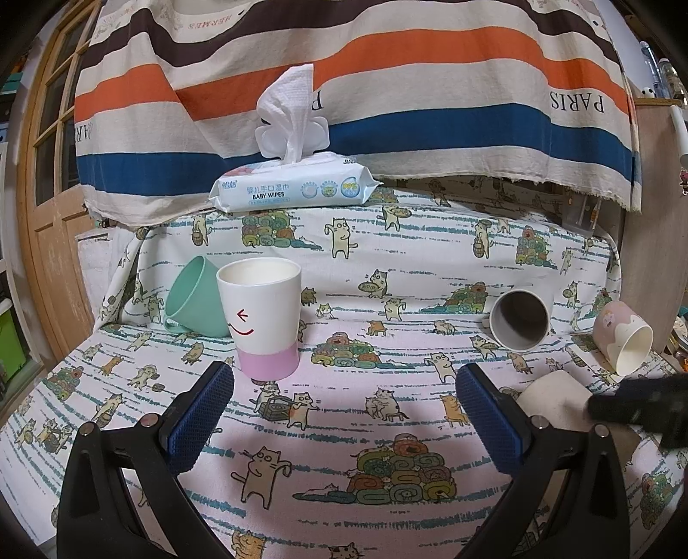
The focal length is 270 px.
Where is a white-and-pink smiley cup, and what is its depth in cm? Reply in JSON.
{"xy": [259, 290], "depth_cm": 20.0}
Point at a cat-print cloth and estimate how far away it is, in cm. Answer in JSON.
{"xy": [359, 455], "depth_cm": 16.8}
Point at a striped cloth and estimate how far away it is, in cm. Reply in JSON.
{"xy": [500, 107], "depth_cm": 25.3}
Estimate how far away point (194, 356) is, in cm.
27.0
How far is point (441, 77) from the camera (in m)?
0.273
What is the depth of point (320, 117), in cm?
30.5
